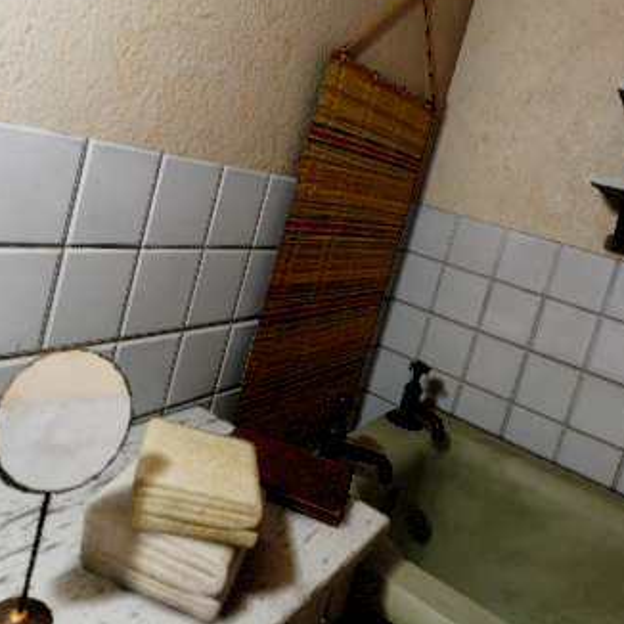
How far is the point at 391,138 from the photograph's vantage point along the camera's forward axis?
1.81 meters

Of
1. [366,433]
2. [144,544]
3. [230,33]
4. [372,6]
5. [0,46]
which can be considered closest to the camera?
[0,46]

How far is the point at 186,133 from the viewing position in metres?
1.12

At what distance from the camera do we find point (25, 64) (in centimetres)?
81

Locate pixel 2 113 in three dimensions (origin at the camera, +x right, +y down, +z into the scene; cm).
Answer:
(-44, -28, 81)

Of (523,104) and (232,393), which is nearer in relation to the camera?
(232,393)

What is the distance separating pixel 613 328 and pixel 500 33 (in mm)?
1042

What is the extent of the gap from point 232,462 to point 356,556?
1.07 ft

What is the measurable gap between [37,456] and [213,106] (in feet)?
2.39

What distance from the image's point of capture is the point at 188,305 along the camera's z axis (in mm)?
1325

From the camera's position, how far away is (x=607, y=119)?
1904 mm

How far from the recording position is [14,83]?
0.80m

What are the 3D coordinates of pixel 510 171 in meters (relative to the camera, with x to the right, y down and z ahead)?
(0.67, -0.49, 2.06)

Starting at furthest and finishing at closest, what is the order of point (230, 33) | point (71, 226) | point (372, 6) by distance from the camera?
1. point (372, 6)
2. point (230, 33)
3. point (71, 226)

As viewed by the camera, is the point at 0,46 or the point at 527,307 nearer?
the point at 0,46

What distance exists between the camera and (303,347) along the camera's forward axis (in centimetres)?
180

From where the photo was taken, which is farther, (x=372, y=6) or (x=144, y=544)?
(x=372, y=6)

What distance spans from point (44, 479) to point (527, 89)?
74.7 inches

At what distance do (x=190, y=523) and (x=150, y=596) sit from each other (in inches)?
4.6

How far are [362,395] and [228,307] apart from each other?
109 cm

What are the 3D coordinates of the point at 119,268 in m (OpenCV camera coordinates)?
(-0.36, -0.08, 1.11)

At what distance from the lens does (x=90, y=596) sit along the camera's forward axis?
869mm

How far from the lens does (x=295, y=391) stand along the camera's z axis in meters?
1.85
